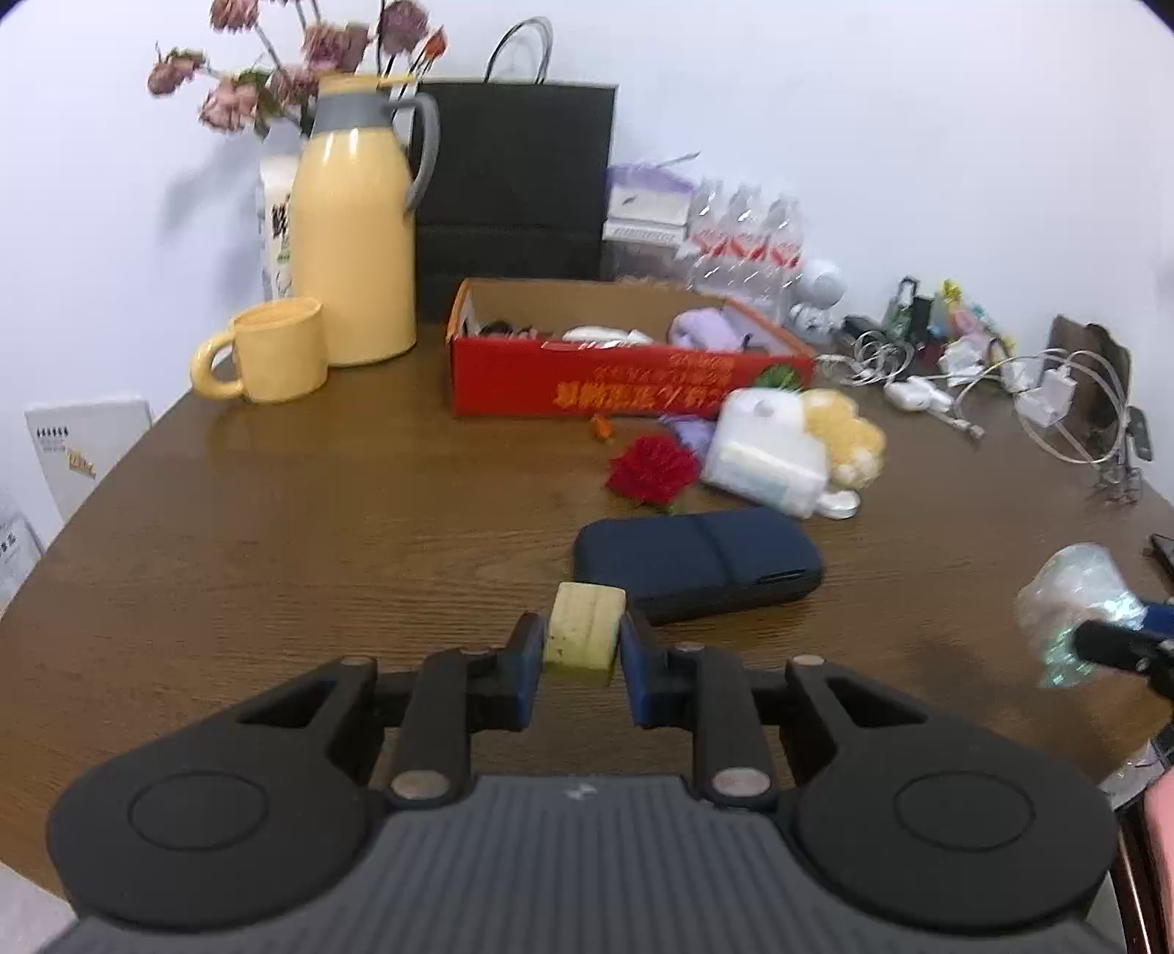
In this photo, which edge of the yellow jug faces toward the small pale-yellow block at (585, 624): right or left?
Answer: right
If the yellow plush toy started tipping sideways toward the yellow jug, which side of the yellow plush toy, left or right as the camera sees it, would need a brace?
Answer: left
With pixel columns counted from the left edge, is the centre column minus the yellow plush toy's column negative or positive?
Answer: negative
